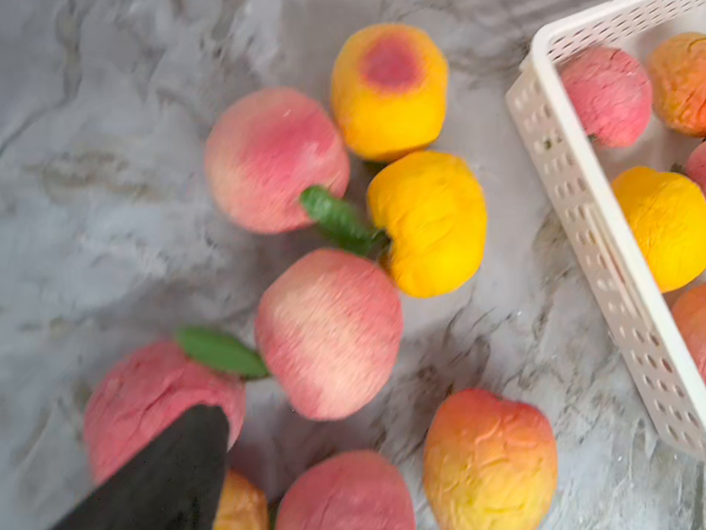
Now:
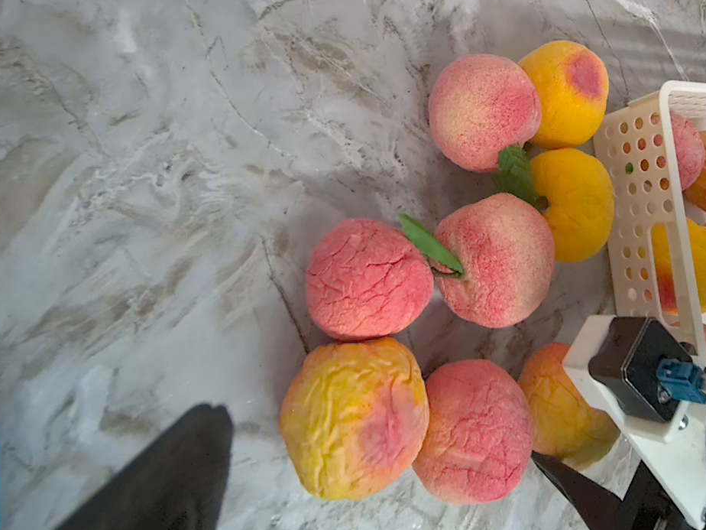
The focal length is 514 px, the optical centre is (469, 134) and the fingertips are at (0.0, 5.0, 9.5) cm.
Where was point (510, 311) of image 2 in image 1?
[327, 407]
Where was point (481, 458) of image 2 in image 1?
out of view
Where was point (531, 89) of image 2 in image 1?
[306, 117]
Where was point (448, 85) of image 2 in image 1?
[207, 152]
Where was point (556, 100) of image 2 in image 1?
[361, 111]
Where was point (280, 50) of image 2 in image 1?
[30, 184]
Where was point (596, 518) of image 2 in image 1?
out of view
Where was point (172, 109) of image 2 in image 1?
out of view
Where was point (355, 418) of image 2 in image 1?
out of view
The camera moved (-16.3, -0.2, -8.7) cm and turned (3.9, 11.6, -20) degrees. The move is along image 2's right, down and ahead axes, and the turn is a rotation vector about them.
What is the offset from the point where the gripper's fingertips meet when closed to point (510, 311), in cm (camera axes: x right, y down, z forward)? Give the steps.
Match in image 1: (327, 407)
Lens distortion: small
Corrected for the turn = (327, 407) rotated by (-3.9, -11.6, 20) degrees = (92, 389)
Shift in x = 92 − 510 = -418 px
Pixels from centre = 92 − 469 = -377 px
Depth = (focal length × move right − pixels from centre × move ahead) / shift = (514 × (-16.3) − (-377) × (-8.7)) / (-418) = (-8378.2 − 3279.9) / (-418) = -11658.1 / (-418) = 27.9 cm
Right of the camera ≈ 2.3 cm
Down from the camera ≈ 9.0 cm
Offset = (right, down, depth) − fingertips = (2.3, 9.0, 27.9) − (0.0, 5.0, 9.5) = (2.3, 4.0, 18.4) cm
Is that point where the fingertips would close? no
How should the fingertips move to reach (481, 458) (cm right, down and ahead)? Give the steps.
Match in image 1: out of view, so can't triangulate
Depth ≈ 26.1 cm
Right of the camera ≈ 0.6 cm
Down from the camera ≈ 15.4 cm
Offset = (right, down, depth) − fingertips = (0.6, 15.4, 26.1) − (0.0, 5.0, 9.5) = (0.6, 10.4, 16.6) cm
Is that point where the fingertips would close? no
